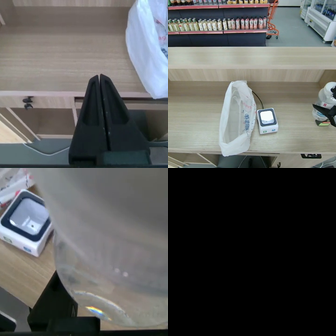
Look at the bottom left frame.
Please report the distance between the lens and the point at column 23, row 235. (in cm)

Around 32.7 cm

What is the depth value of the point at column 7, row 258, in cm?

Around 36.3 cm

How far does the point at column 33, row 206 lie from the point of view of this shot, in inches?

Around 13.5 in

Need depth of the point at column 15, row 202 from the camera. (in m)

Around 0.338 m

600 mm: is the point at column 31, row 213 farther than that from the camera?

No

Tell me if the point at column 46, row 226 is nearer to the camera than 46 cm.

Yes

